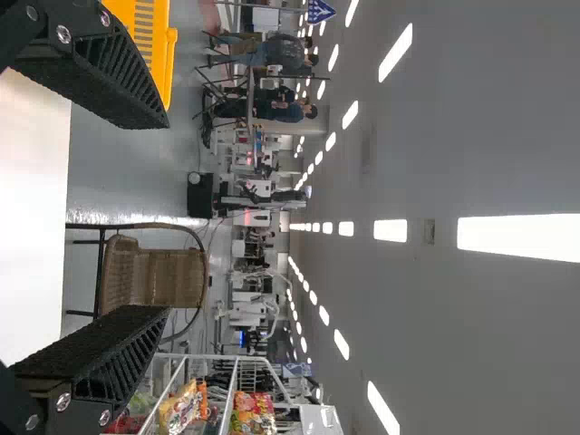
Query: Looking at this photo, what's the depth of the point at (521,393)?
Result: Its depth is about 2.32 m.
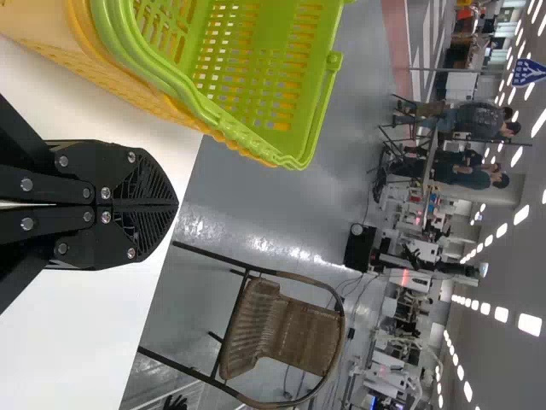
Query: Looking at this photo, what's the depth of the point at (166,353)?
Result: Its depth is about 1.64 m.
